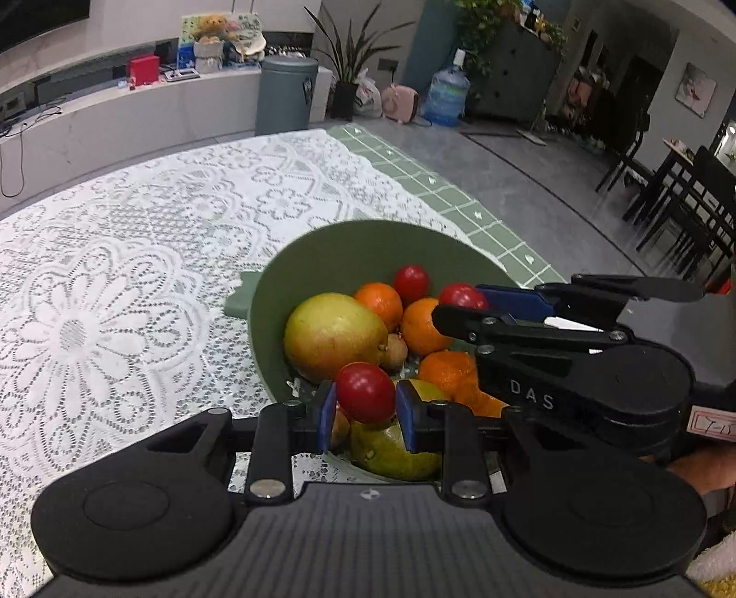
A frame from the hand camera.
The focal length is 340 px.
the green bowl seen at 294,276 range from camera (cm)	22.5
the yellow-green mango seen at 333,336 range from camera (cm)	21.0
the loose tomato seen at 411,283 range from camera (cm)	27.0
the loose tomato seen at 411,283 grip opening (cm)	2.8
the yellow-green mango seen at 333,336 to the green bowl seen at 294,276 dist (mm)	50
